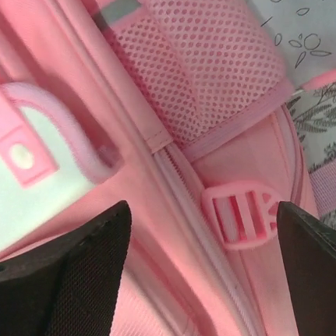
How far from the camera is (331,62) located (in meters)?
0.166

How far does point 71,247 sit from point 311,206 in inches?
5.16

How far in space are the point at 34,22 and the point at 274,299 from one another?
17.6cm

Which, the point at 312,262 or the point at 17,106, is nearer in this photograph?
the point at 312,262

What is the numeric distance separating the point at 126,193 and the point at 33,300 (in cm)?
9.6

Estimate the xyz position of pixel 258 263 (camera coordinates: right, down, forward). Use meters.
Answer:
(0.046, 0.048, 0.166)

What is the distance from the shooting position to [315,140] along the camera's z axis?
0.180 m

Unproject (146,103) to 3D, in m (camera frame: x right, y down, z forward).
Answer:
(-0.009, -0.031, 0.163)

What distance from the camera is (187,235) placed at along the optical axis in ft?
0.528

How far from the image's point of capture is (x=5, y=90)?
0.151 metres

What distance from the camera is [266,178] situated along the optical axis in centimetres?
16.5

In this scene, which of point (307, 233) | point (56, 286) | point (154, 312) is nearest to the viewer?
point (56, 286)

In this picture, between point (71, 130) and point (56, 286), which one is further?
point (71, 130)

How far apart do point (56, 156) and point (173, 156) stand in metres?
0.053

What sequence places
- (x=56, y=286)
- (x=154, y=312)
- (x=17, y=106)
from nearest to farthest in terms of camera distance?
1. (x=56, y=286)
2. (x=17, y=106)
3. (x=154, y=312)

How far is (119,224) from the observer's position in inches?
5.24

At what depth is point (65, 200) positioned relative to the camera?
158mm

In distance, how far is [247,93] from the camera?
0.518ft

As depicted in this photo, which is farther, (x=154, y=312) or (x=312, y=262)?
(x=154, y=312)

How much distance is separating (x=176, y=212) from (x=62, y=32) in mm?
97

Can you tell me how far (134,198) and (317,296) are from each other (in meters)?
0.095

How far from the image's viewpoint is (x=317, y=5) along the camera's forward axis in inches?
6.40

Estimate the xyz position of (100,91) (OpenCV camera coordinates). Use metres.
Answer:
(-0.030, -0.035, 0.159)
